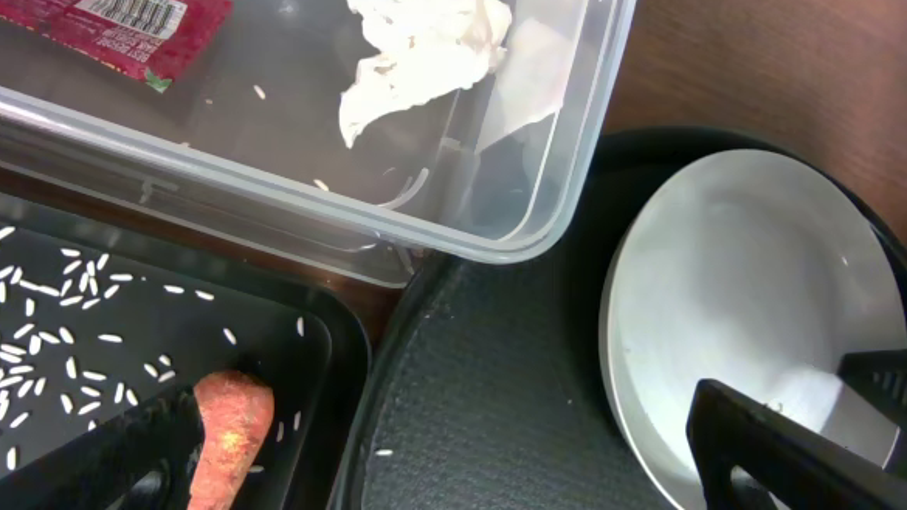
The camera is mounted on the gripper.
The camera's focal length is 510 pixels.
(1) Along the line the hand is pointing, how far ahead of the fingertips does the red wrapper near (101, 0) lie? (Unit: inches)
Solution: 5.2
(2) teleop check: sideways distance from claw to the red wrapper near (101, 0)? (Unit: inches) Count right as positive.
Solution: -5.1
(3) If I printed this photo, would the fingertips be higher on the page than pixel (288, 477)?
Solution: yes
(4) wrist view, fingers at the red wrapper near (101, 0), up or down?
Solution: up
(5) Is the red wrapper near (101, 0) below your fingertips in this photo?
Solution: no
